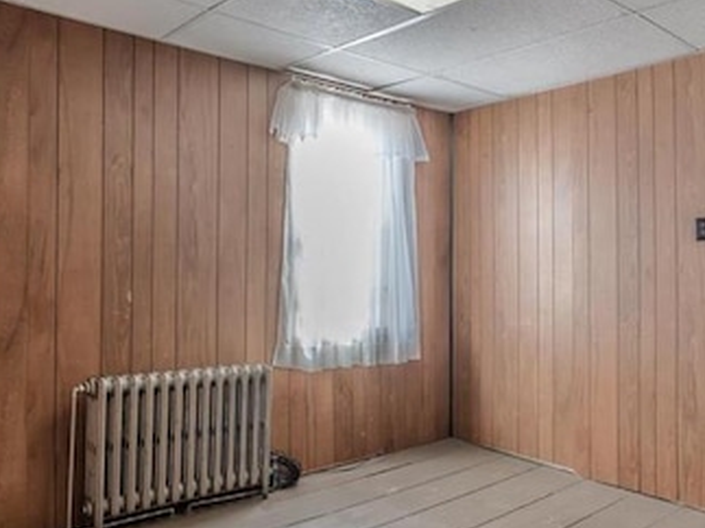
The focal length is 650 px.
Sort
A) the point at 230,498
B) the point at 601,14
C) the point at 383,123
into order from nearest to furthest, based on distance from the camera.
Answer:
1. the point at 601,14
2. the point at 230,498
3. the point at 383,123

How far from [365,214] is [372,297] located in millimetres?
517

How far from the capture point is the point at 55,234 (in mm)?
3074

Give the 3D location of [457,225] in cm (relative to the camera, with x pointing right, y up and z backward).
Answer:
(76, 26, -458)

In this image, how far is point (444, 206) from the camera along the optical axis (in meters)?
4.59

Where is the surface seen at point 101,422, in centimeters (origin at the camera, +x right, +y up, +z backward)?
(-109, -70, -294)

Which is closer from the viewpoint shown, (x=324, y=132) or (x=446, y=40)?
(x=446, y=40)

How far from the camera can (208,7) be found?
292 centimetres

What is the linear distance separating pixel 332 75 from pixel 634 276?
2051 millimetres

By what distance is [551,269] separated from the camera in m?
3.91

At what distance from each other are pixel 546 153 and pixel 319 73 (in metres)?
1.45

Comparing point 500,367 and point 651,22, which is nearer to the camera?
point 651,22

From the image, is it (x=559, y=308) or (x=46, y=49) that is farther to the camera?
(x=559, y=308)

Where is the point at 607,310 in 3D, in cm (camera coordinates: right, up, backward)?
(146, -27, -358)

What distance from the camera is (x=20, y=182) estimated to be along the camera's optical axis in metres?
3.00

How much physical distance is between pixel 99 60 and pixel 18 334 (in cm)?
132

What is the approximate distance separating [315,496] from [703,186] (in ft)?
8.49

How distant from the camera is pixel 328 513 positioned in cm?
319

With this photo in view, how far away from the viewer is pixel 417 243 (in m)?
4.44

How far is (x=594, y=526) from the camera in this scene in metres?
2.93

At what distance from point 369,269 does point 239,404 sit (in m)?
1.19

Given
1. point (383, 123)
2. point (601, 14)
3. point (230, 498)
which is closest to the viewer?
point (601, 14)

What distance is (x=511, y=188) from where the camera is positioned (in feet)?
13.7
